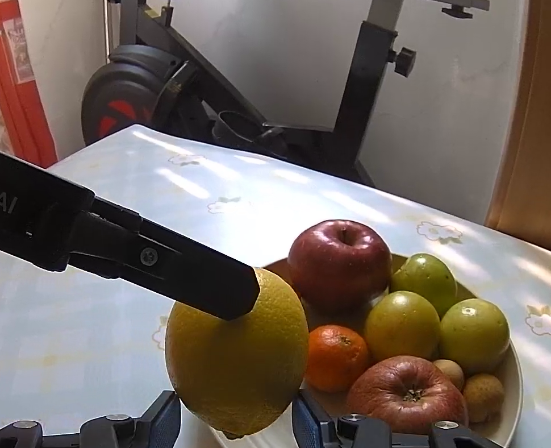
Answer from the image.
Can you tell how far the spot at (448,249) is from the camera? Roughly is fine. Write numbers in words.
thirty-six centimetres
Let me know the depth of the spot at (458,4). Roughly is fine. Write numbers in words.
fifty-nine centimetres
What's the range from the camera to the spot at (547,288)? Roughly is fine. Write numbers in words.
thirty-two centimetres
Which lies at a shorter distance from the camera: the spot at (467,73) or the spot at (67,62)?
the spot at (467,73)
